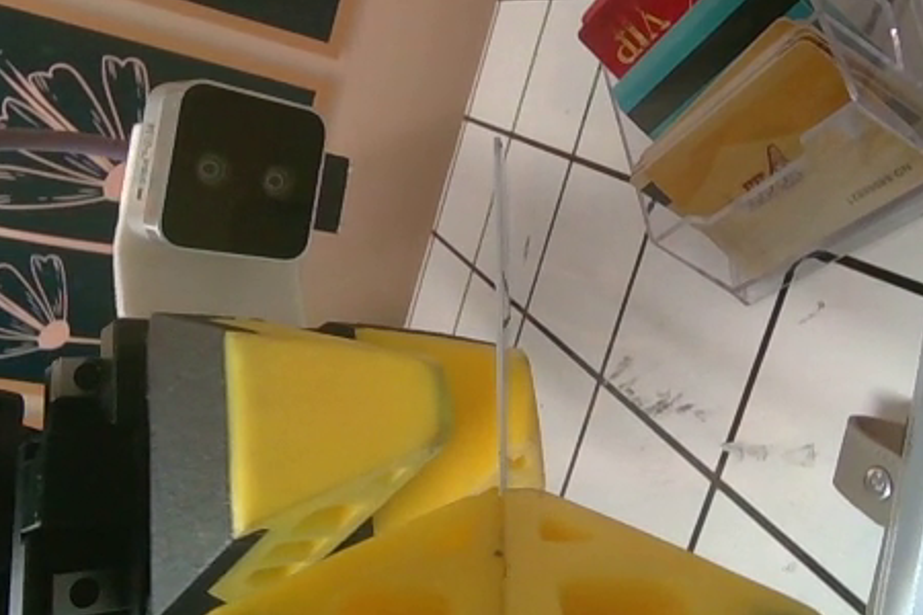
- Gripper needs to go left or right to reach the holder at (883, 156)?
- Right.
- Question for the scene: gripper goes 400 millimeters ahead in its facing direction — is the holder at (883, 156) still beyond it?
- No.
